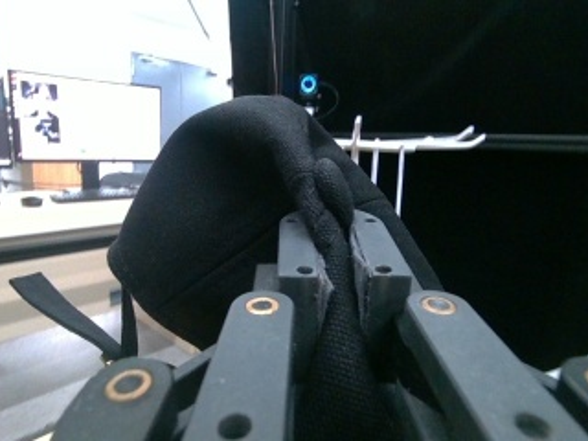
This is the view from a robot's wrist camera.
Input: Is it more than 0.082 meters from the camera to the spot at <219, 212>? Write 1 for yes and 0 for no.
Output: 1
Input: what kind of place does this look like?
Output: it looks like an indoor workspace or lab, with a desk on the left and a dark backdrop on the right.
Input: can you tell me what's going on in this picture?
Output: a grey two-fingered gripper is pinching a black fabric item with a loose strap, with a lit monitor on a desk and a white wire rack in the background.
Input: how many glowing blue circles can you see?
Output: there's one glowing blue circle, near the top middle.
